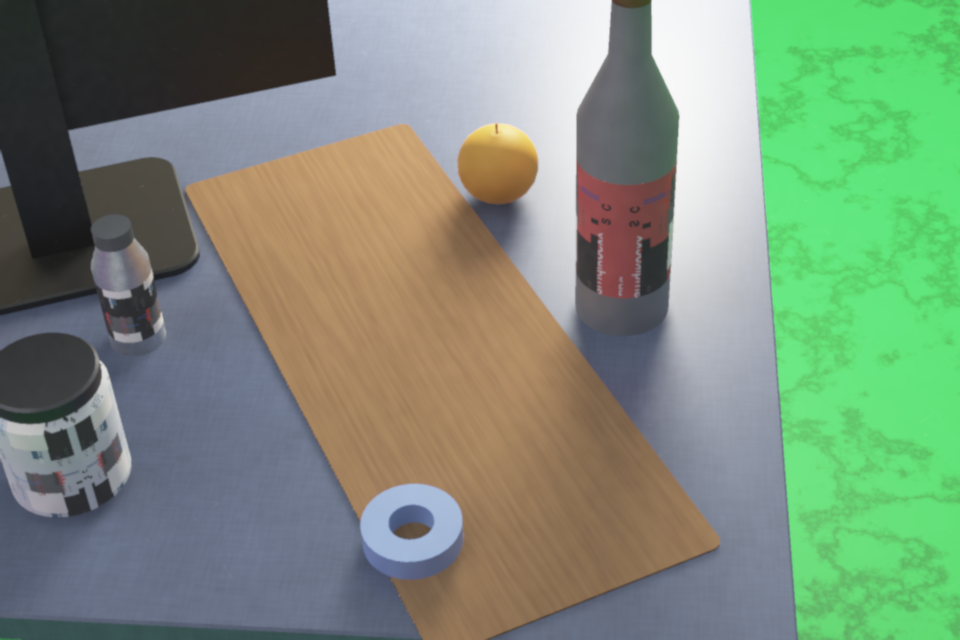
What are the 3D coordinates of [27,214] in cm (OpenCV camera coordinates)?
(-37.6, -8.8, 130.6)

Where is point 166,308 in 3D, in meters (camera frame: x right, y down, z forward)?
(-0.259, -0.009, 1.296)

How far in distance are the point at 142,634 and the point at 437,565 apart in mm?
205

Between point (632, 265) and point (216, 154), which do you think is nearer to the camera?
point (632, 265)

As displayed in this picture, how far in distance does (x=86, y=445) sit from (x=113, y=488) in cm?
5.5

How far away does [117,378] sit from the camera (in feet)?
4.054

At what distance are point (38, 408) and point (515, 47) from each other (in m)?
0.700

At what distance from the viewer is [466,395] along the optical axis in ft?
3.951

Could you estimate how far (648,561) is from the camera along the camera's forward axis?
1.077m

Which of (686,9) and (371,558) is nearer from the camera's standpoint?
(371,558)

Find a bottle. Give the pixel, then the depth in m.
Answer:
(126, 288), 1.208 m

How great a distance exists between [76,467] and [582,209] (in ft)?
1.365

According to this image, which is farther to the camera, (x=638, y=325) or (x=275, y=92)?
(x=275, y=92)

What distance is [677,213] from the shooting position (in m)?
1.366

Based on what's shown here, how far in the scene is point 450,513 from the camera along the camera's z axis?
1.091 meters

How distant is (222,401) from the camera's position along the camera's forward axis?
1.212m

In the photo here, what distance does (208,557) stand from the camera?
109.6cm

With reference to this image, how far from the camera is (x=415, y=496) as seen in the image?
43.45 inches
